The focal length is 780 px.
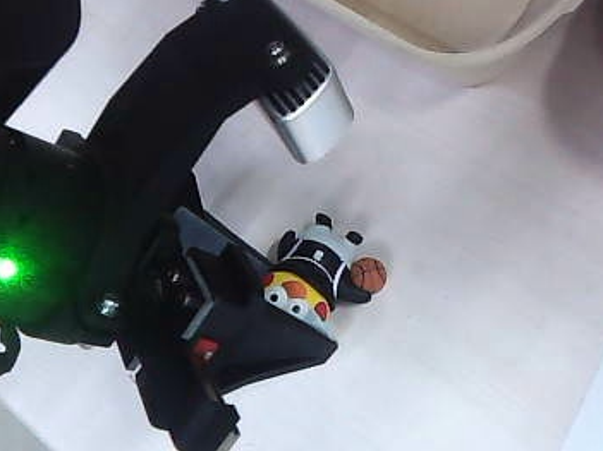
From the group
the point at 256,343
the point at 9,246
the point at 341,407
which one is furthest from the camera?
the point at 341,407

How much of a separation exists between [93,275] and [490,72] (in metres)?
0.21

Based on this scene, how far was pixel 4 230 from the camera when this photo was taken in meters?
0.19

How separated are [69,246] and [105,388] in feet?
0.55

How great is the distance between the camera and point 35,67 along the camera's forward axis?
153 millimetres

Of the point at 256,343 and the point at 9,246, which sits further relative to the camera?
the point at 256,343

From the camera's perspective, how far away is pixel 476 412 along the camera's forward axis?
30.5cm

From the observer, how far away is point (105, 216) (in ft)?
0.68

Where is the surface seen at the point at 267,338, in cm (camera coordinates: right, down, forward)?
(-1.1, 3.7, 25.1)

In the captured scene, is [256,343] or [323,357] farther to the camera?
[323,357]

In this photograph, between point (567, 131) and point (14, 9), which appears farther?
point (567, 131)

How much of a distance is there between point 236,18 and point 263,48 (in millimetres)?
10

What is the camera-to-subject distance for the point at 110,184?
20.6 centimetres

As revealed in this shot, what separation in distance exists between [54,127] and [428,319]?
0.22 metres

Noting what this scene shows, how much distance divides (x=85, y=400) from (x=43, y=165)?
187 mm

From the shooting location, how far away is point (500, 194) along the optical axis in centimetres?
33.4

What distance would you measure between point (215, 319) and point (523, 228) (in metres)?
0.15

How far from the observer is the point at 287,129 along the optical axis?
22.0 centimetres

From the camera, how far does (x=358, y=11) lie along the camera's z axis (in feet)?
1.26

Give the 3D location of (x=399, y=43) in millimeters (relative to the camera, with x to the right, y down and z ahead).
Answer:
(39, -72, 316)

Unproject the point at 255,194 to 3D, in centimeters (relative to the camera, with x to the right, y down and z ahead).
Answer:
(-2.2, -1.5, 36.7)

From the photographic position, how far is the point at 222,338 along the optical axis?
235mm

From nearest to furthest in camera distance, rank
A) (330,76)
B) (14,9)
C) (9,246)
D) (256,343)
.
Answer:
(14,9)
(9,246)
(330,76)
(256,343)
